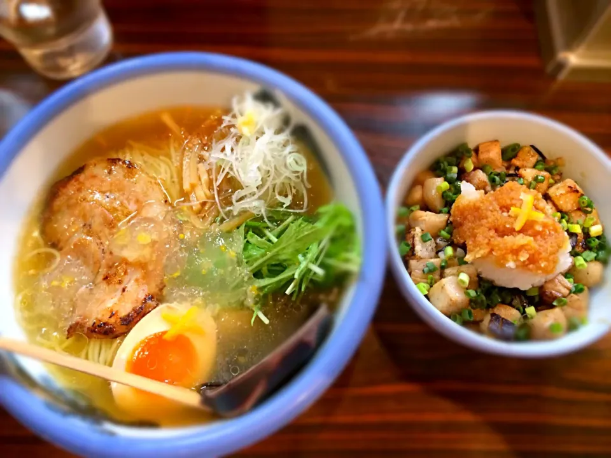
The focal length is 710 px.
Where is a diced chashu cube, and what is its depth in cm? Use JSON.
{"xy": [449, 296], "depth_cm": 35.0}
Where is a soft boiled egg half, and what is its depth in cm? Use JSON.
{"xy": [165, 357], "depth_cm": 32.2}
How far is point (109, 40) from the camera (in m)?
0.448
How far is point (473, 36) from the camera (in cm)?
45.4
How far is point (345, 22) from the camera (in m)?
0.457
